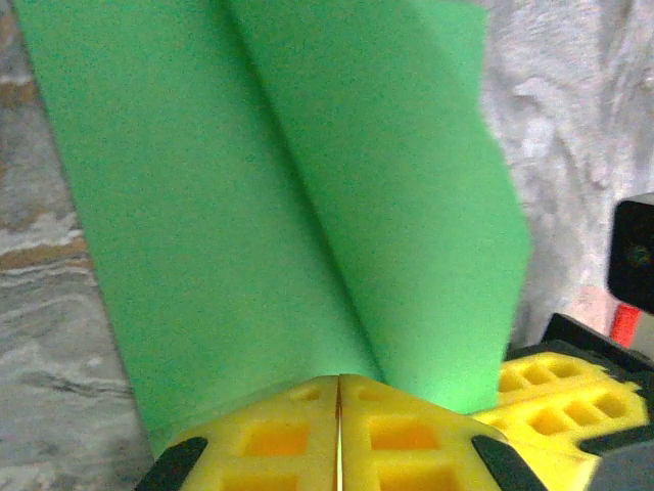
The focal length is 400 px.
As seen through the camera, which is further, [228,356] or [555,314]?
[555,314]

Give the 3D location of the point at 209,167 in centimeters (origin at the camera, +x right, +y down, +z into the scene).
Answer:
(-2.1, -1.3, 6.8)

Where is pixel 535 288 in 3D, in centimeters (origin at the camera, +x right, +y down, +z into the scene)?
(9.2, 1.9, 18.0)

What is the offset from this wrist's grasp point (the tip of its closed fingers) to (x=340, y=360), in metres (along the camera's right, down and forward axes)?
(0.001, -0.007, 0.007)

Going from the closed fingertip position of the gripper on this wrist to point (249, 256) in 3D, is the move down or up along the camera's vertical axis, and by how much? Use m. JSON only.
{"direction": "up", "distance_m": 0.033}

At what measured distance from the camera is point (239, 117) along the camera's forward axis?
6.9 cm

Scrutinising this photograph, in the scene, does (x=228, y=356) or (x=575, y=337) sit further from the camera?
(x=575, y=337)

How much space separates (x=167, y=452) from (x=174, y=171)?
4.3 centimetres

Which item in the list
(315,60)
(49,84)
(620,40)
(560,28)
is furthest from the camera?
(620,40)

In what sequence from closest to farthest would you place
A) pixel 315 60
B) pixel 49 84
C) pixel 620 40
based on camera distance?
pixel 49 84, pixel 315 60, pixel 620 40

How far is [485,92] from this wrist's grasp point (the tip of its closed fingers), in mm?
93

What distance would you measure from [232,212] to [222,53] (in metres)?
0.026

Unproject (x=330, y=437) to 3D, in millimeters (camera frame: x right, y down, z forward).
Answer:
(0, 30, 64)

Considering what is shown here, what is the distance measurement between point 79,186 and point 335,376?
60 mm

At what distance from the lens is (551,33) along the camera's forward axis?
0.432 ft

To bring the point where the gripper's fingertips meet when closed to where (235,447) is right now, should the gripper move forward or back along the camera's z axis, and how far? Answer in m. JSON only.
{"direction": "back", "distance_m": 0.031}

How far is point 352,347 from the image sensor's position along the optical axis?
3.98 inches

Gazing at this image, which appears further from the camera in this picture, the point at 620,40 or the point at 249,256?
the point at 620,40

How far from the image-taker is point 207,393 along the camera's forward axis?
0.250 ft

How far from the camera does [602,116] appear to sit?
0.593ft

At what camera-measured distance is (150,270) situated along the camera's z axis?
0.213 feet

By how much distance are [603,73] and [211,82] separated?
0.583 ft

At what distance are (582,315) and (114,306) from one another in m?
0.261

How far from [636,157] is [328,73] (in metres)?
0.239

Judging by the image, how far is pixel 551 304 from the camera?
19.8cm

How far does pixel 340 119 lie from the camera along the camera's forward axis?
0.253 feet

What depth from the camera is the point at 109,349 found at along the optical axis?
0.210 feet
